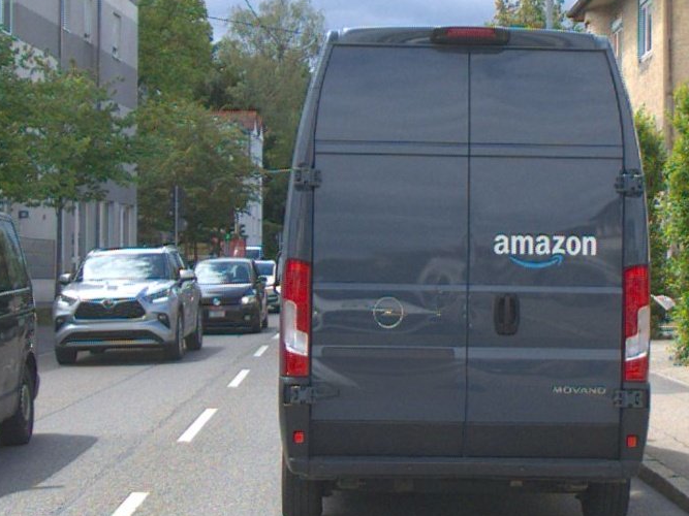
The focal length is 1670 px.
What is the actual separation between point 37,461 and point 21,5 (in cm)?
3195

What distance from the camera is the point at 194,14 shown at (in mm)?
80355

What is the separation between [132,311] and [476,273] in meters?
17.3

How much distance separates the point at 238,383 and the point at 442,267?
12644mm

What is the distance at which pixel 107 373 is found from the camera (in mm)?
24266

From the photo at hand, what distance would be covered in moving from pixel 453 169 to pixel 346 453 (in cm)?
152

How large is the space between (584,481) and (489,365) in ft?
2.47

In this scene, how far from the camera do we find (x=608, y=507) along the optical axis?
9329 mm

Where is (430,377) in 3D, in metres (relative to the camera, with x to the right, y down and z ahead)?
(0.45, 0.59, 8.69)

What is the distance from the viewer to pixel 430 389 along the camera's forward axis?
8.68 metres

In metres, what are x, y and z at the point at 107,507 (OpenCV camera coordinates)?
(-1.45, 1.46, 10.32)

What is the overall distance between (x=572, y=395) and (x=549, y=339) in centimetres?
31

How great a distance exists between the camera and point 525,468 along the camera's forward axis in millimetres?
8669

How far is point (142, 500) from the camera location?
10650 millimetres

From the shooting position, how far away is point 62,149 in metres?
32.9

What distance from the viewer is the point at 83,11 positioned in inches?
1954

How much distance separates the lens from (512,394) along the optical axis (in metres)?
8.70

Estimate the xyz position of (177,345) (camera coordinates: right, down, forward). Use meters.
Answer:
(-2.56, 1.28, 25.71)
